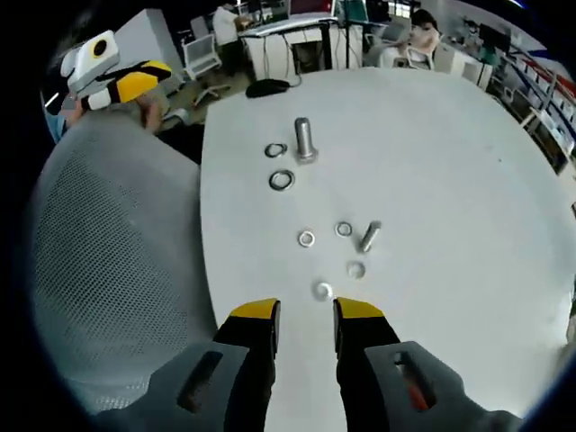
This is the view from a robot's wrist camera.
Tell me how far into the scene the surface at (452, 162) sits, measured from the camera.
241mm
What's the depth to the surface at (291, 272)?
195mm
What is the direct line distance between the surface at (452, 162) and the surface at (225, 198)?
372mm
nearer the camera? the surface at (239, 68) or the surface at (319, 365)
the surface at (319, 365)
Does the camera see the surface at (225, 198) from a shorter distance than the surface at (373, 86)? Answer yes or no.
yes
